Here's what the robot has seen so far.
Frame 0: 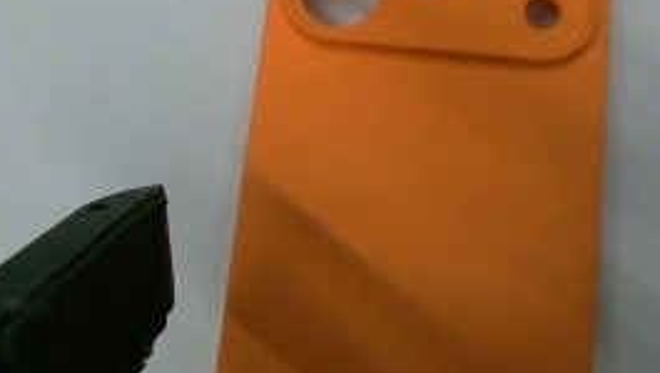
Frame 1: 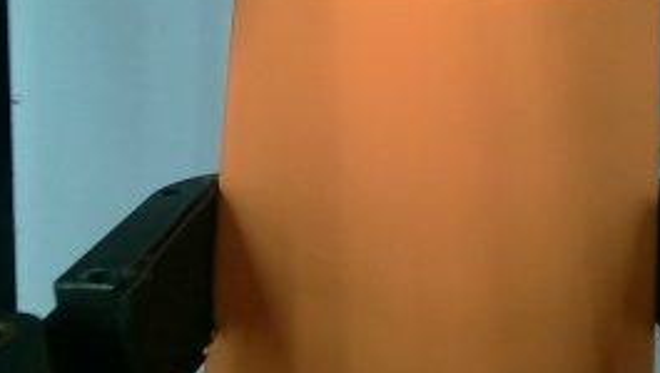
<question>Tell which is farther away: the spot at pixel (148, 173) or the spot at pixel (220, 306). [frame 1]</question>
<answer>The spot at pixel (148, 173).</answer>
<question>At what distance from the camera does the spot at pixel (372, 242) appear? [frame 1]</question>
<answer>3.1 inches.</answer>
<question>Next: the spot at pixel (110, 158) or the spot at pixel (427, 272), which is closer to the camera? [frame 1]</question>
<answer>The spot at pixel (427, 272).</answer>
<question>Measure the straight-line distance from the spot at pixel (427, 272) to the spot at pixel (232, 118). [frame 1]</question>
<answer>1.4 inches.</answer>
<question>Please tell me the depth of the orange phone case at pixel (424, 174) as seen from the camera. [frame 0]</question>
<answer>4.4 inches.</answer>
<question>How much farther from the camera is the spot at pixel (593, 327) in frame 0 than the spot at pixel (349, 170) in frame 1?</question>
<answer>1.0 inches.</answer>
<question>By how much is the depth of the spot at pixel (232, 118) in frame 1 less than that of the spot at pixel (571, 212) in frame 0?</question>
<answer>1.0 inches.</answer>
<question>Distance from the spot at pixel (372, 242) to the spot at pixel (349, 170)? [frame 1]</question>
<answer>0.4 inches.</answer>
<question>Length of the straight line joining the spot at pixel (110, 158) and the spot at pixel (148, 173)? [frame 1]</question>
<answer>0.6 inches.</answer>
